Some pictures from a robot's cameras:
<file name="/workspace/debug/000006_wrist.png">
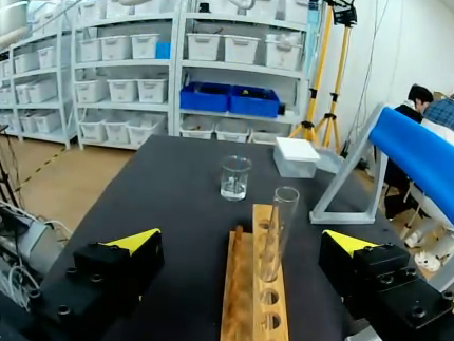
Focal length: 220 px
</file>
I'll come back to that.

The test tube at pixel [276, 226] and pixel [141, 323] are 23 centimetres apart.
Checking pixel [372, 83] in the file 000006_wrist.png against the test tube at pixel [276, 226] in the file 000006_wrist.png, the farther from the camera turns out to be pixel [372, 83] in the file 000006_wrist.png.
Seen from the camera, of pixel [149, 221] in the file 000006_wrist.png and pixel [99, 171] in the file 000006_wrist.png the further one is pixel [99, 171] in the file 000006_wrist.png.
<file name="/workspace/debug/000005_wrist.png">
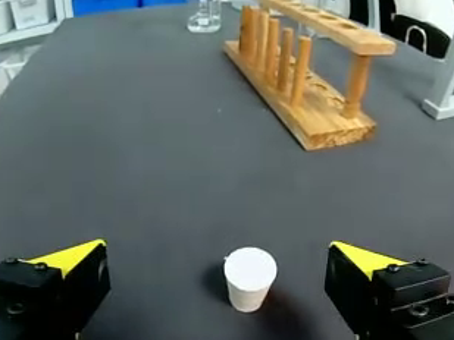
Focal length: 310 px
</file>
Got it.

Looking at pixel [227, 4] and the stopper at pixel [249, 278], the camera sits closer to the stopper at pixel [249, 278].
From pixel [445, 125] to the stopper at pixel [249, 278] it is 28 centimetres.
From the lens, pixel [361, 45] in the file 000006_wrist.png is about 188 centimetres away.
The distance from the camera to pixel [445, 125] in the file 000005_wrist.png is 27 centimetres.
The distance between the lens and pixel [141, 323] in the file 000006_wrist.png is 24 centimetres.
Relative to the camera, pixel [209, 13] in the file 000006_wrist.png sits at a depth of 157 centimetres.
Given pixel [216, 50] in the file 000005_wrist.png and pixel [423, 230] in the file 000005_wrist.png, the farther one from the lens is pixel [216, 50] in the file 000005_wrist.png.
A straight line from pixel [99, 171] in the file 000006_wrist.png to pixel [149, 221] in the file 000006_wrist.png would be 178 centimetres long.
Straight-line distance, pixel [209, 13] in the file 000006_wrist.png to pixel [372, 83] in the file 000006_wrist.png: 198 centimetres.
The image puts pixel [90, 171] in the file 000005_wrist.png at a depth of 21 centimetres.
